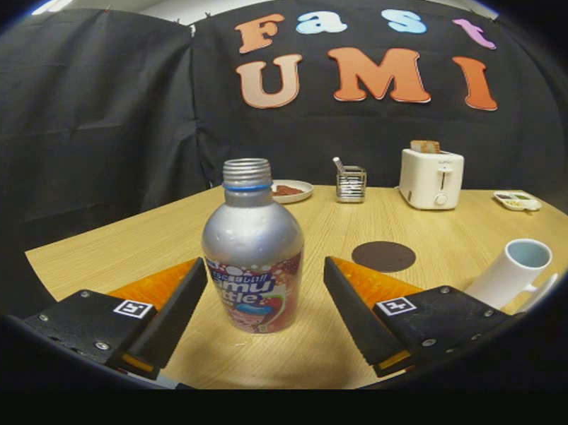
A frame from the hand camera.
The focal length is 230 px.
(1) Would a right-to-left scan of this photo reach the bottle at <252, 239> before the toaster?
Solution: no
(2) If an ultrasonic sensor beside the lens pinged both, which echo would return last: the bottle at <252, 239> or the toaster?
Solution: the toaster
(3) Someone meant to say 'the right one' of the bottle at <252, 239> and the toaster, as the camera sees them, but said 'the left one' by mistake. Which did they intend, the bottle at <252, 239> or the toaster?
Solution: the toaster
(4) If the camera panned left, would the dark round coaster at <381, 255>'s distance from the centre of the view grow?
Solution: yes
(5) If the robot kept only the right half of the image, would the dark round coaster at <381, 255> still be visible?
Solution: yes
